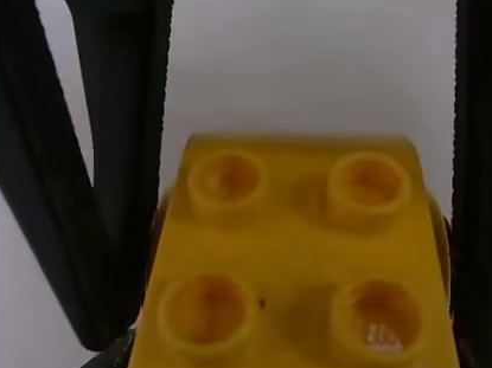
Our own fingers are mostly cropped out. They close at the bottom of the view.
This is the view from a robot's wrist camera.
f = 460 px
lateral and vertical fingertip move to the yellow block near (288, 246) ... 0.1 cm right, 4.1 cm up
